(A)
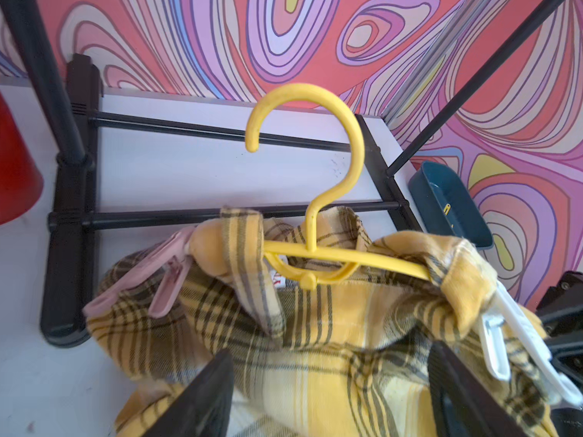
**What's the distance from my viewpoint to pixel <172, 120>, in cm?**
48.1

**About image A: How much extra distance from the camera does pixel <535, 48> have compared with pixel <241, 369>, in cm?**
34.1

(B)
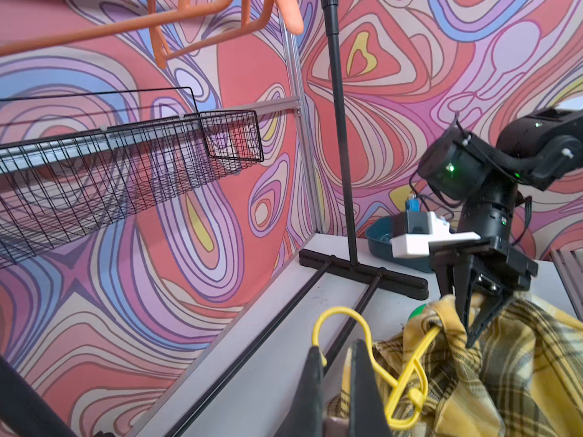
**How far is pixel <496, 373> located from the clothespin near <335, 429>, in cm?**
25.8

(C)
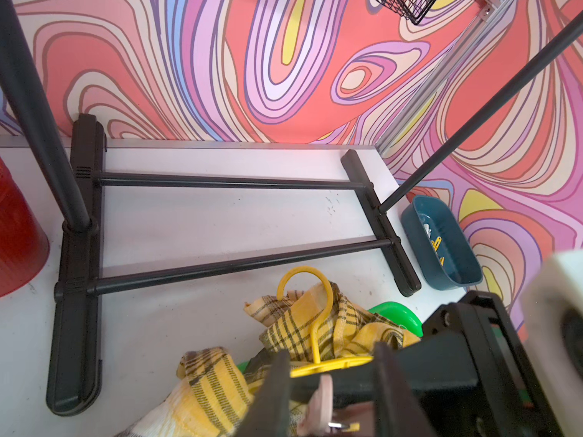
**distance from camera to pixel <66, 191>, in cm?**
30.1

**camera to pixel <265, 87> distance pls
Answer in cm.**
54.8

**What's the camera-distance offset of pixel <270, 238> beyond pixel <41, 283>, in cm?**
15.6

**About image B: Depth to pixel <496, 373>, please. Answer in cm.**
23.1

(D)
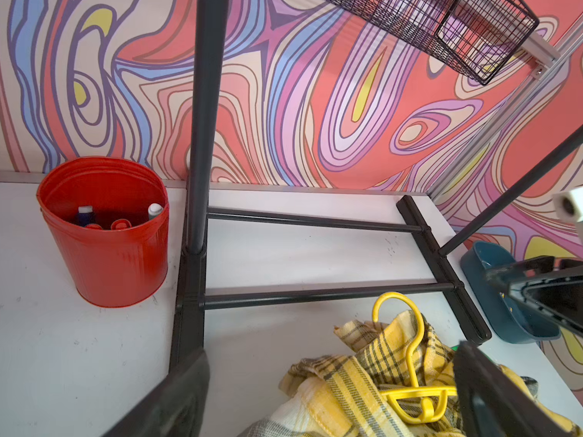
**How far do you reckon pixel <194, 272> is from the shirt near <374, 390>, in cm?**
28.9

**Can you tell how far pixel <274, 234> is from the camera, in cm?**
52.9

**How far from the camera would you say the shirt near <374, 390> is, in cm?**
18.6

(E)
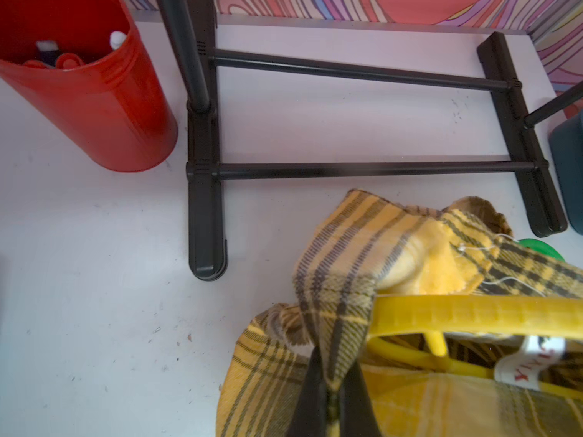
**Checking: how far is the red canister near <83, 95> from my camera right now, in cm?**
21.8

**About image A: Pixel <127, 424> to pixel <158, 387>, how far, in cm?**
3.0

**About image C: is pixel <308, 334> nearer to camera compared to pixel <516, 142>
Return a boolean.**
true

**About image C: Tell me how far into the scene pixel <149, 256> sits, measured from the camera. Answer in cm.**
40.9

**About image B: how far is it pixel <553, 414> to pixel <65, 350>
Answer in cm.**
62.7

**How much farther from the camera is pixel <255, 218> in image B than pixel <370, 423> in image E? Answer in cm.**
70.3

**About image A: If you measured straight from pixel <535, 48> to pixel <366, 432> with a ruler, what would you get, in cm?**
77.6

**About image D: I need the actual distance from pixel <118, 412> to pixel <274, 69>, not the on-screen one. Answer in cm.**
49.8

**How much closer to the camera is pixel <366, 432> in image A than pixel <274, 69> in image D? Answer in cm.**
30.3

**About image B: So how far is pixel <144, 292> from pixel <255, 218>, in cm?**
32.2

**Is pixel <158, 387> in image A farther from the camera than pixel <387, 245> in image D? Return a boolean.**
false

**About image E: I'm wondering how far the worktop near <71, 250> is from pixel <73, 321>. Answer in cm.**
7.0

